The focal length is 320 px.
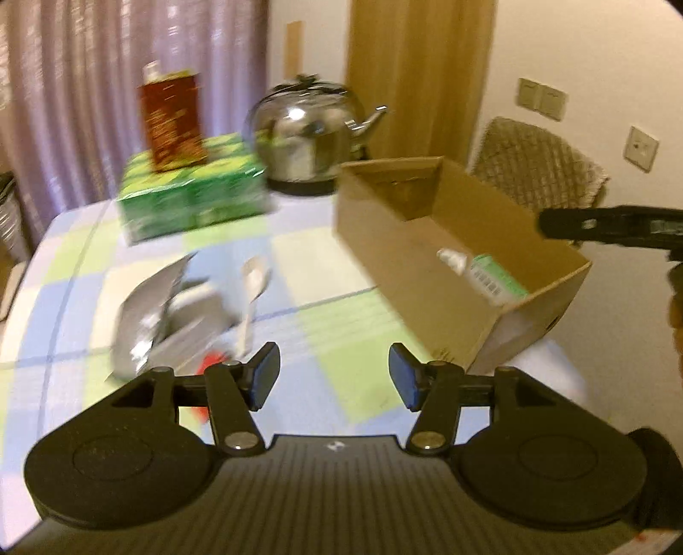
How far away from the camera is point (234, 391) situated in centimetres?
8.2

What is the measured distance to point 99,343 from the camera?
0.319 m

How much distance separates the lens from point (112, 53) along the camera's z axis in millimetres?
852

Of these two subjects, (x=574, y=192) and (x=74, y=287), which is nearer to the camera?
(x=74, y=287)

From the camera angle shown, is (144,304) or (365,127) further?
(365,127)

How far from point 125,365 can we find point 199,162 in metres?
0.375

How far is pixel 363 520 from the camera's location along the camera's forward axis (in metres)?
0.040

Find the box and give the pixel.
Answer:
[396,265]

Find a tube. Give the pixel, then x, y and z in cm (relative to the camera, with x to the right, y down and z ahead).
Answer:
[482,268], at (20.1, -0.4, 40.4)

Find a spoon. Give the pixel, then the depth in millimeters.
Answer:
[252,294], 412 millimeters

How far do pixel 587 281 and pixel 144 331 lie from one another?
0.976 meters

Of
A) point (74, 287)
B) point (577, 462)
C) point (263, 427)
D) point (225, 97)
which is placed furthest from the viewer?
point (225, 97)

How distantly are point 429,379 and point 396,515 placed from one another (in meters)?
0.061

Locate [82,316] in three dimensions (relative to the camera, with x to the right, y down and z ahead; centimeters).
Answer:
(-36.3, 6.3, 34.7)

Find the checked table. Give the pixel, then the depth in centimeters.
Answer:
(86, 238), 47.8 centimeters

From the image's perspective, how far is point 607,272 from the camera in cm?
61.1

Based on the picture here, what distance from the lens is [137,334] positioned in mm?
290

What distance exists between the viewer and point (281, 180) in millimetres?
611

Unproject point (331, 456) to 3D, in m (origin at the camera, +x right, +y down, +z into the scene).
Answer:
(-0.001, 0.037, 0.056)

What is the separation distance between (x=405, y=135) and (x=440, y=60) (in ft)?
0.828

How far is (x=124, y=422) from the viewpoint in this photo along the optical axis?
0.057 m
